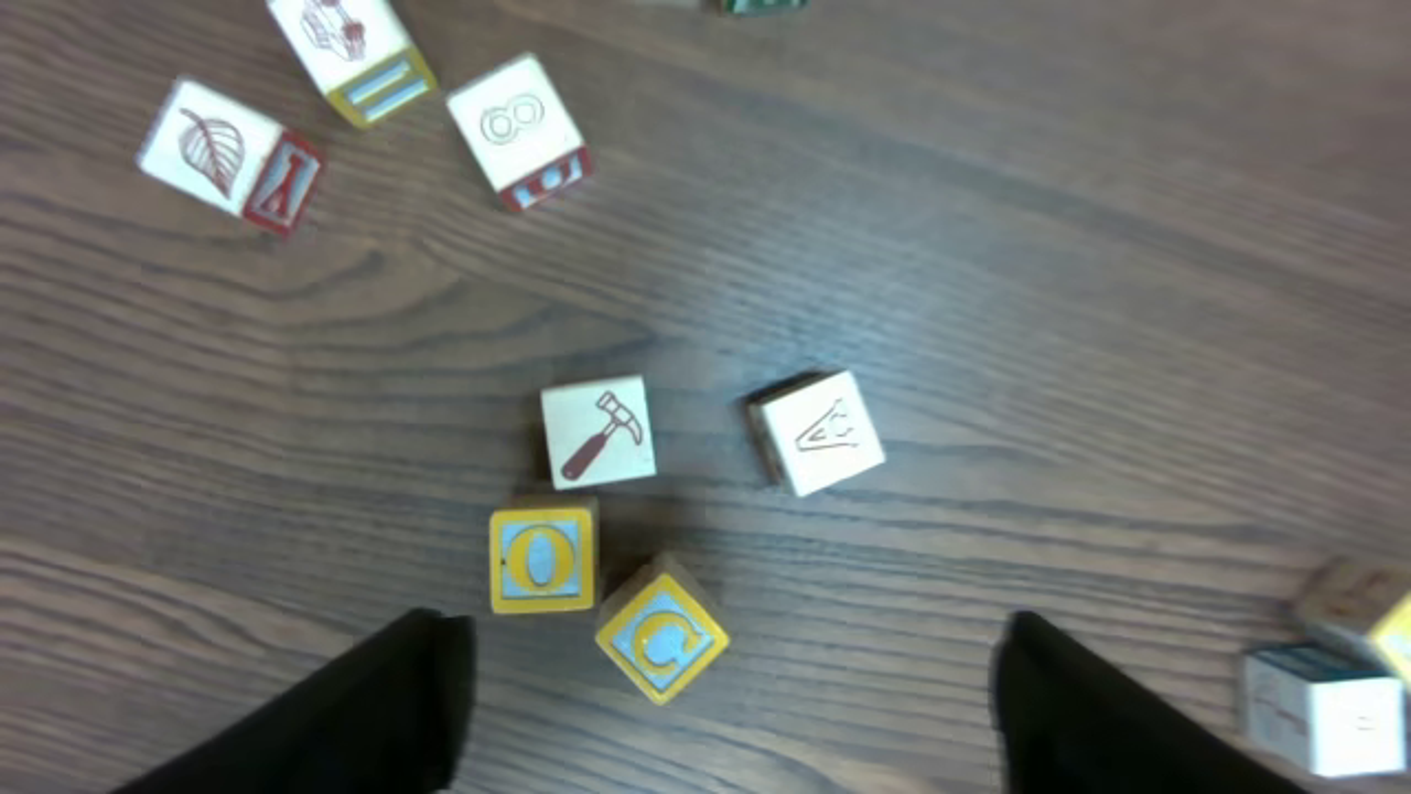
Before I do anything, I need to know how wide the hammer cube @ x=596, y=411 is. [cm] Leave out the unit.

3.0

